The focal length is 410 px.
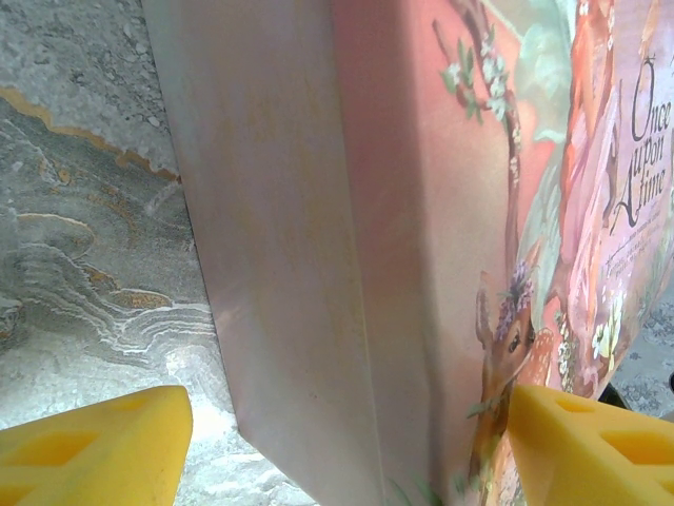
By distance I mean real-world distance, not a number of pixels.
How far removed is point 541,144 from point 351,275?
46 millimetres

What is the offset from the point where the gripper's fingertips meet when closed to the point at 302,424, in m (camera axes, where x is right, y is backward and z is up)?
(-0.011, -0.012, -0.008)

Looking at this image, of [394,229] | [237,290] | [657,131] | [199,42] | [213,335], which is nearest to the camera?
[394,229]

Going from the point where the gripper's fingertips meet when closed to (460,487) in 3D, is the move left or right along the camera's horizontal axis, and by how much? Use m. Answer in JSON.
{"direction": "right", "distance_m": 0.021}

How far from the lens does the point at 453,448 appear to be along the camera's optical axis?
73 millimetres

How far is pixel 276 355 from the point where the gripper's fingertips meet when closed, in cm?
2.3

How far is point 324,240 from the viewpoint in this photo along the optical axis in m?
0.074

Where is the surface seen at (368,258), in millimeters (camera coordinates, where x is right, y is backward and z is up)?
(4, -68, -1)

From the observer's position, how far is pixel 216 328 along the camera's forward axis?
0.428ft

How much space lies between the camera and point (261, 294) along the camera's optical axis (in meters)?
0.099

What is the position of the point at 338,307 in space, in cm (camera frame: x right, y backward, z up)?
(-0.1, -7.7, -1.0)

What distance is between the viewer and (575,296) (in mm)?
115

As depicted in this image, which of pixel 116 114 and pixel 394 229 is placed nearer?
pixel 394 229

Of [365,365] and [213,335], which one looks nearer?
[365,365]

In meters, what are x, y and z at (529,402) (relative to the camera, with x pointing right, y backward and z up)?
(0.038, -0.083, -0.030)

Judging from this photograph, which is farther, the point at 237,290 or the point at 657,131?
the point at 657,131

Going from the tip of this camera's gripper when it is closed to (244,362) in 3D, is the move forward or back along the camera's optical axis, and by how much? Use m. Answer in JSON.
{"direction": "forward", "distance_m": 0.027}

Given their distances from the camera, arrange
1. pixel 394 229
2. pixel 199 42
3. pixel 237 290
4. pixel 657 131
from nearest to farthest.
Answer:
pixel 394 229 → pixel 199 42 → pixel 237 290 → pixel 657 131

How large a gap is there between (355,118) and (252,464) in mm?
140

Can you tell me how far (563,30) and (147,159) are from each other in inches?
4.06

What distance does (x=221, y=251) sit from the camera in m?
0.110

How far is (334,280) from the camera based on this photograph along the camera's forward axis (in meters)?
0.076

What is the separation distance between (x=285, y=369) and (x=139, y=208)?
59mm

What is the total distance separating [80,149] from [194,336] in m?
0.062

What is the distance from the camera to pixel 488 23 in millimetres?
62

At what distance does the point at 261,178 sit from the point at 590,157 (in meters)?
0.082

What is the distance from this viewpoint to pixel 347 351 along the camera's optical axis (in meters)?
0.080
